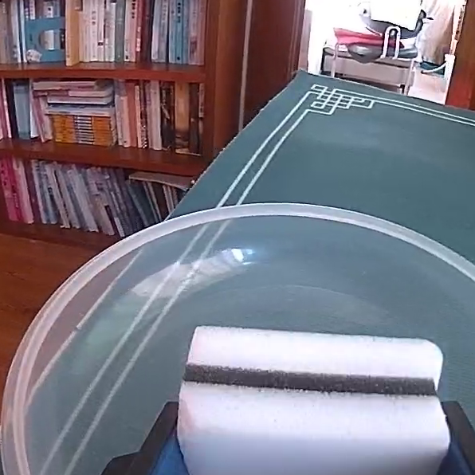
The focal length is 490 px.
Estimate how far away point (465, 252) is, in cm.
31.0
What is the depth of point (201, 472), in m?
0.10
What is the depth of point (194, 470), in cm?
10.4
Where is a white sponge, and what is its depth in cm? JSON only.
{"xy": [313, 418], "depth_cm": 9.8}
